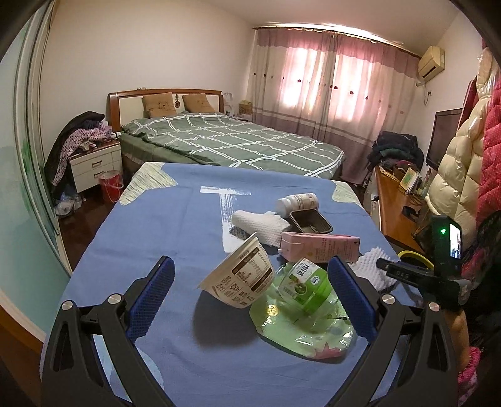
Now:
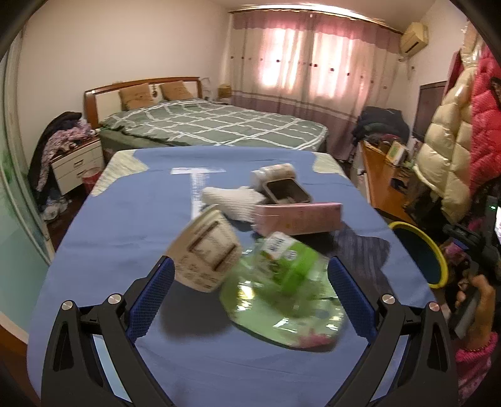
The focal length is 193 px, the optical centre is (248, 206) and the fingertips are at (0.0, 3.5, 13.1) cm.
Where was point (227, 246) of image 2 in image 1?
[265, 270]
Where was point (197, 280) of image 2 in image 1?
[235, 298]
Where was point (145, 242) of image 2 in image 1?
[178, 257]
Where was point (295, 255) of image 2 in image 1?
[318, 280]
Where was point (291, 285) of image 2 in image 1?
[311, 305]
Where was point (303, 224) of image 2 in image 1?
[324, 253]
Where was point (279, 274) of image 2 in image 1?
[303, 295]
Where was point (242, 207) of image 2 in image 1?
[270, 232]
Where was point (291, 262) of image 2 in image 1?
[315, 285]
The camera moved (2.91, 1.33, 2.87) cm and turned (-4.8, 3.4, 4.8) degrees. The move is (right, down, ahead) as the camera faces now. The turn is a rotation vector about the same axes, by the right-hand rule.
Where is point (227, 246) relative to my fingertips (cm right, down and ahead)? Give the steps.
Match in image 1: (265, 270)
Lens distortion: small
Corrected for the turn = (265, 270) rotated by (4.8, -3.4, -4.8) degrees = (258, 251)
Parallax in x = 258 - 227 = 31 px
Pixels from centre = 258 - 248 = 10 px
Depth = (focal length * move right - pixels from centre * move ahead) / parallax = (193 * 2.91 - 10 * 2.87) / 31 = (561.63 - 28.7) / 31 = 532.93 / 31 = 17.2 cm
Right of the camera = (x - centre x) * depth / focal length = (227 - 248) * 17.2 / 193 = -1.9 cm
Down from the camera = (y - centre y) * depth / focal length = (246 - 206) * 17.2 / 193 = 3.6 cm
From the fingertips = (right, down, depth) - fingertips = (-1.9, 3.6, 17.2) - (0.0, 3.5, 13.1) = (-1.9, 0.1, 4.1) cm
Between the fingers? no
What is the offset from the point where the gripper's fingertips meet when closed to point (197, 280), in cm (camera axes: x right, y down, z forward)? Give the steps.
Match in image 1: (235, 298)
Lens distortion: too large to triangulate
Depth ~ 16.0 cm
Right of the camera ~ -4.6 cm
Down from the camera ~ 6.7 cm
From the fingertips = (right, down, depth) - fingertips = (-4.6, 6.7, 16.0) - (0.0, 3.5, 13.1) = (-4.6, 3.2, 2.9) cm
Between the fingers? no
